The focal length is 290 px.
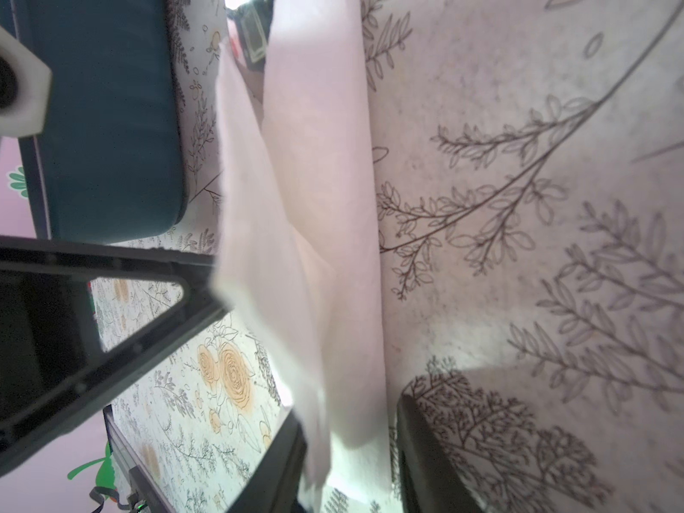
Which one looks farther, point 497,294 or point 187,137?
point 187,137

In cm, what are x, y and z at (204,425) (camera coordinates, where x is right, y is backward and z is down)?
(-10.7, -23.4, 12.4)

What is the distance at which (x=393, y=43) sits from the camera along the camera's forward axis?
0.083m

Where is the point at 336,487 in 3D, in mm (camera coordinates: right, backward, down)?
(-2, -122, 90)

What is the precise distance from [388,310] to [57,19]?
193 millimetres

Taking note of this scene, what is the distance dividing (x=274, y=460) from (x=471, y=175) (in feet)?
0.267

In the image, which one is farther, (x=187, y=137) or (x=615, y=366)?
(x=187, y=137)

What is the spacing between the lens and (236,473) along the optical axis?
20.5 cm

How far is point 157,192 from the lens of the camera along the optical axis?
0.179 metres

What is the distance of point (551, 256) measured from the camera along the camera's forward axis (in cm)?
6.4

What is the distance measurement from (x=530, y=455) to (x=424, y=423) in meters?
0.027

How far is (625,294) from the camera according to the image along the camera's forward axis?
0.057m

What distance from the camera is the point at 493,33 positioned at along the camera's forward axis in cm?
6.6

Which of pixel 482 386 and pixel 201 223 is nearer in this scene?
pixel 482 386

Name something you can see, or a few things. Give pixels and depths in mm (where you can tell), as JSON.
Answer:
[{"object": "tub", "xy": [113, 133], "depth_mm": 156}, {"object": "napkin", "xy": [304, 222]}]

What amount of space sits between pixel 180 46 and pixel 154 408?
0.334 m

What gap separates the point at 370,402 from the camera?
0.101m

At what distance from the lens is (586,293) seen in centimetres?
6.1
